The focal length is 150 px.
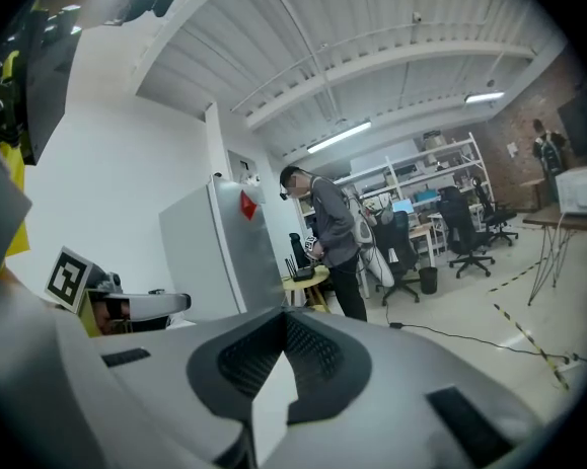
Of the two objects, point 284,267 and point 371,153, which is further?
point 371,153

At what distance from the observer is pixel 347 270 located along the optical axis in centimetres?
107.8

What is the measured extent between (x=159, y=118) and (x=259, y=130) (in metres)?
1.556

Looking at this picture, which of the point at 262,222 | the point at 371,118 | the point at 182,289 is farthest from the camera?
the point at 371,118

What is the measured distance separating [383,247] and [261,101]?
7.773 feet

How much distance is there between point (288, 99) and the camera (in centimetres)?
153.7

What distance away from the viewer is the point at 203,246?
0.705 meters

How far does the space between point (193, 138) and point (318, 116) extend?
2.025 metres

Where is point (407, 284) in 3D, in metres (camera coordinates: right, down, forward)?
(1.437, 0.627, 1.660)

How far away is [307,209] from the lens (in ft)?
10.414

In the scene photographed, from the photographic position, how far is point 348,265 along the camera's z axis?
3.482 ft

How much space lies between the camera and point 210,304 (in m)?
0.724

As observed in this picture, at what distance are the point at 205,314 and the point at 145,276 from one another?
0.480m

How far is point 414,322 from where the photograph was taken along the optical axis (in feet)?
3.727

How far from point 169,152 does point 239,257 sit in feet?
3.962

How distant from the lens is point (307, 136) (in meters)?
2.721

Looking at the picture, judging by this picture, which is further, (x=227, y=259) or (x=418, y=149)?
(x=418, y=149)

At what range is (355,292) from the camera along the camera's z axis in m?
1.091

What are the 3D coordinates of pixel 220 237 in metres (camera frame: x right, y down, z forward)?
(-0.341, 0.015, 0.669)

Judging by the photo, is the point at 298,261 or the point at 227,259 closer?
the point at 227,259

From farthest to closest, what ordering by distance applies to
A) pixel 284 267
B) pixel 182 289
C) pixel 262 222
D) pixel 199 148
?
1. pixel 284 267
2. pixel 199 148
3. pixel 262 222
4. pixel 182 289

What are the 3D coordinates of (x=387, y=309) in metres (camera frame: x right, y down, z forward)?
(1.063, 0.840, 1.487)

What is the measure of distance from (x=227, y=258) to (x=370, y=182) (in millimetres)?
3701
